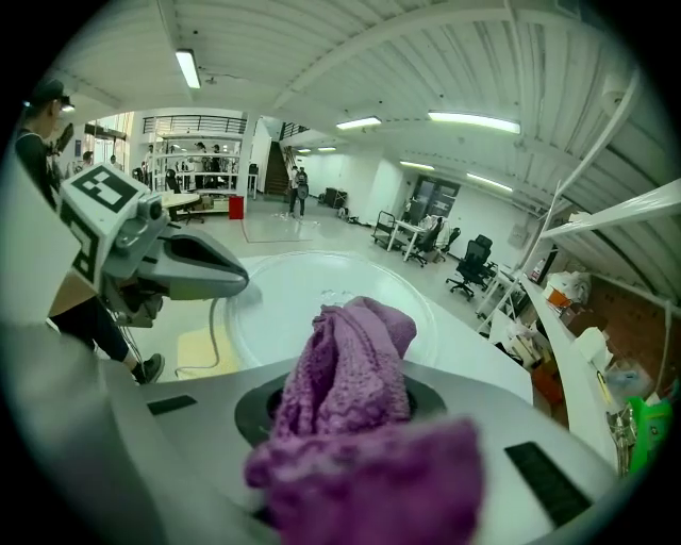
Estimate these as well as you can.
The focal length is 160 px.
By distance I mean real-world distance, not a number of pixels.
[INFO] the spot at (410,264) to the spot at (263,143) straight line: 628 centimeters
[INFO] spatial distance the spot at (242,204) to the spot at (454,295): 485 centimeters
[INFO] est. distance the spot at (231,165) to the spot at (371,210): 443 centimeters
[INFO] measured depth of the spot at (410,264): 340 centimeters
